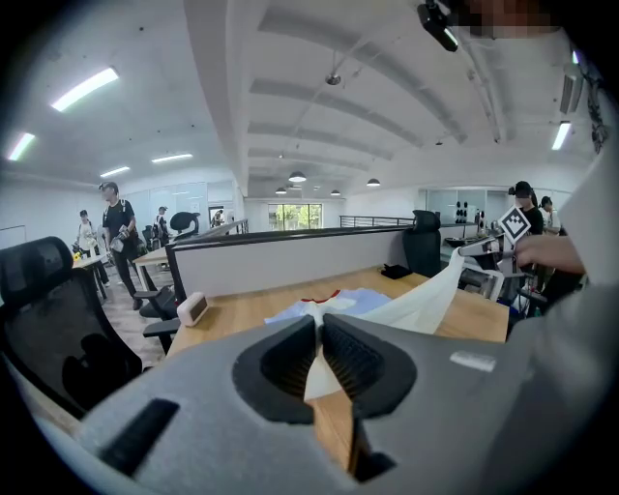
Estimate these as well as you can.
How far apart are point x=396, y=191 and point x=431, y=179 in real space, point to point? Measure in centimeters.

161.7 cm

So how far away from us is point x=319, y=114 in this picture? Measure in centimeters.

298.0 cm

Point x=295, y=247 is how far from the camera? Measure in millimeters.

709 mm

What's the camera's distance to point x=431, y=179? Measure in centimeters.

424.8 cm

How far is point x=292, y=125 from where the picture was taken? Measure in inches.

134.8 in

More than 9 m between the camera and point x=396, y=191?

no

